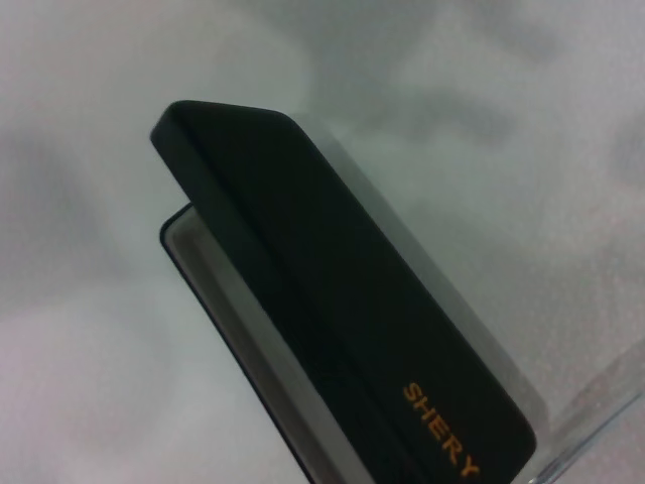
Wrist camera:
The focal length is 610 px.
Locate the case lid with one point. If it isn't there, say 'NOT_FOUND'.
<343, 344>
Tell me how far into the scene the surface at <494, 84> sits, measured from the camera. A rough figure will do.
10 inches or so.
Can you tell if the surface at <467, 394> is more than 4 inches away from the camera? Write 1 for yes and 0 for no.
1
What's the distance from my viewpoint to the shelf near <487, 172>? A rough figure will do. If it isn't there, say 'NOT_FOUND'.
NOT_FOUND
